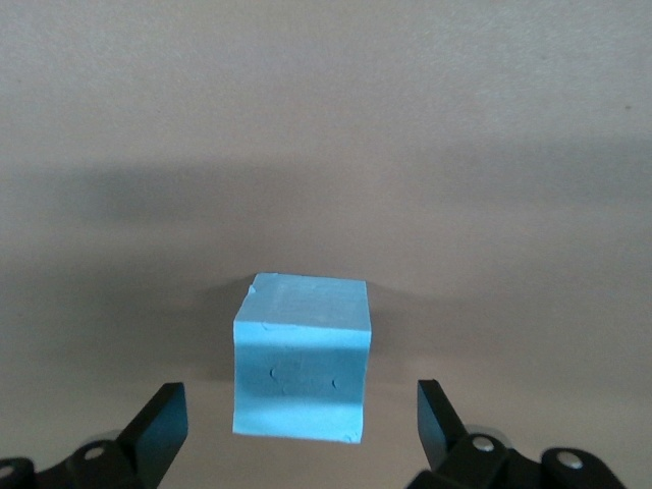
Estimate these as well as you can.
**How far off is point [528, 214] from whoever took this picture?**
Roughly 20.3cm.

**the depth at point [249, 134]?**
That's 19.7cm.

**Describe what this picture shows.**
A light blue block rests on a plain greyish-beige surface, with the two black fingers of a gripper reaching in from the bottom corners.

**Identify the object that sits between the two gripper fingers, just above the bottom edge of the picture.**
It is a light blue block.

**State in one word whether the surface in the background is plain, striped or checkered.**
Plain

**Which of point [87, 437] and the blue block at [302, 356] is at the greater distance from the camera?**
I think point [87, 437].

